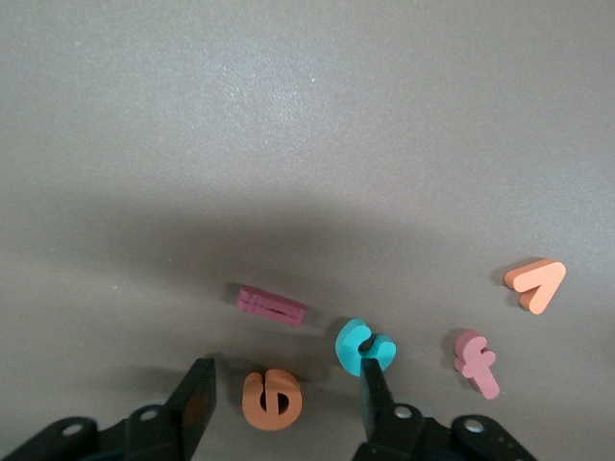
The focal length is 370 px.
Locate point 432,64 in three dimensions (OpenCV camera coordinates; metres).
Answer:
(0.049, -0.068, 0.147)

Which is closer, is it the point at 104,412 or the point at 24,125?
the point at 24,125

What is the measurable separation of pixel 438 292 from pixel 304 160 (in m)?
0.083

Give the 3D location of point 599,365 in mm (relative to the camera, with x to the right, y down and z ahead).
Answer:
(144, 65, 184)

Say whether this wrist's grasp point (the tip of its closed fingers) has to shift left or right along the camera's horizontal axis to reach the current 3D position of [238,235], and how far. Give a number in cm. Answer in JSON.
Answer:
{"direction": "left", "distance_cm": 1.8}

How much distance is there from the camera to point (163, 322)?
0.151m

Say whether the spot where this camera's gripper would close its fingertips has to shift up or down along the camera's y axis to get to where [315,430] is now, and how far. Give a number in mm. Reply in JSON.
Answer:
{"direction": "down", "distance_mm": 27}

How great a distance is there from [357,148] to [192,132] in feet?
0.211

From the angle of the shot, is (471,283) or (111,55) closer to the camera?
(111,55)

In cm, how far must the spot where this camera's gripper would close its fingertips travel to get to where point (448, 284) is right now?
8.2

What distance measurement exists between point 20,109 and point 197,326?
0.102 metres

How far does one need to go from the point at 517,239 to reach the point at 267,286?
0.370ft

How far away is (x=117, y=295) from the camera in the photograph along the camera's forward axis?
0.146 meters

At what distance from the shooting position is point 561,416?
7.34 inches

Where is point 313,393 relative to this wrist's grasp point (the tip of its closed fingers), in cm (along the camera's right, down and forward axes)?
(1.2, 0.8, 0.1)

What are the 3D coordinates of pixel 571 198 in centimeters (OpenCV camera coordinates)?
(11.7, -1.6, 16.6)

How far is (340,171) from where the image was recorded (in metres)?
0.150

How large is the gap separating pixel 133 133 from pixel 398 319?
0.132 meters

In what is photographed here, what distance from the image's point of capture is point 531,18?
14.9 cm

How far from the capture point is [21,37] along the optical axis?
0.127 meters

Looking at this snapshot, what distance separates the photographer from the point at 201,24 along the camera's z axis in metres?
0.134

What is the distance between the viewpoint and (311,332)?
0.526ft

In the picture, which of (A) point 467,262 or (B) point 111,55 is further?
(A) point 467,262

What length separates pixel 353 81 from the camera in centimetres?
14.4

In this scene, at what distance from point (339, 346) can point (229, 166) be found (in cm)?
8.7
